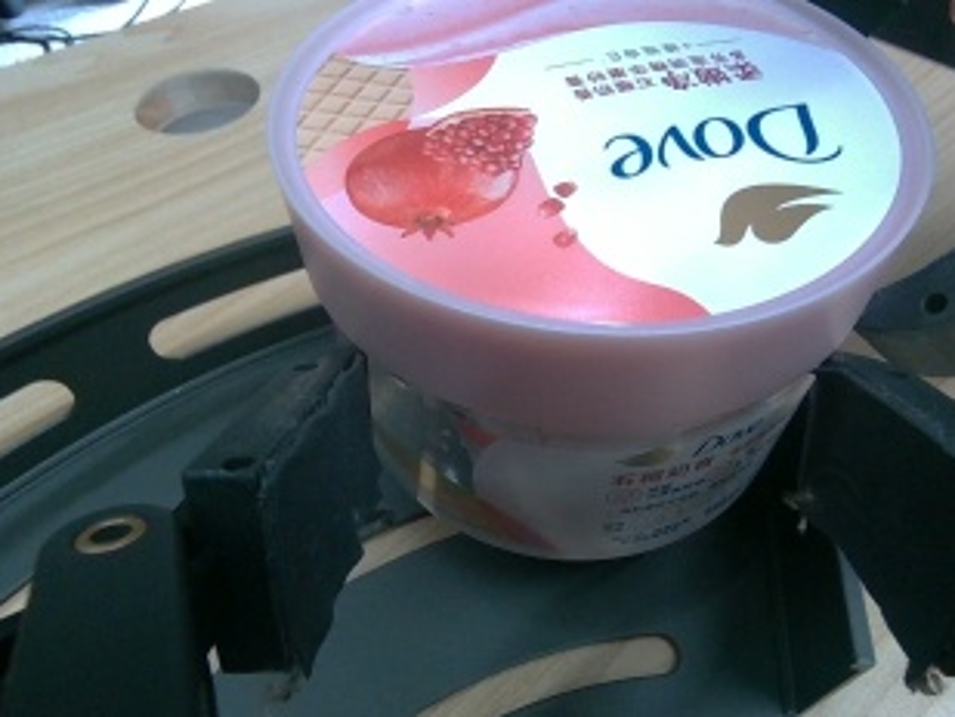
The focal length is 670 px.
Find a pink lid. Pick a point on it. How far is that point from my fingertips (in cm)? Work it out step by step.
Where the fingertips would meet: pixel (586, 416), depth ≈ 11.4 cm
Pink lid: pixel (604, 183), depth ≈ 8.2 cm
Forward = object depth - fingertip depth = 8.2 - 11.4 = -3.2 cm
Right of the fingertips ≈ 0.0 cm
Down from the fingertips ≈ -3.0 cm
Straight-line distance = sqrt(forward^2 + right^2 + down^2) = sqrt((-3.2)^2 + 0.0^2 + (-3.0)^2) = 4.4 cm
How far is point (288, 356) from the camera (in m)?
0.186
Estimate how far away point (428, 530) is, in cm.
15.7
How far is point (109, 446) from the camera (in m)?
0.168
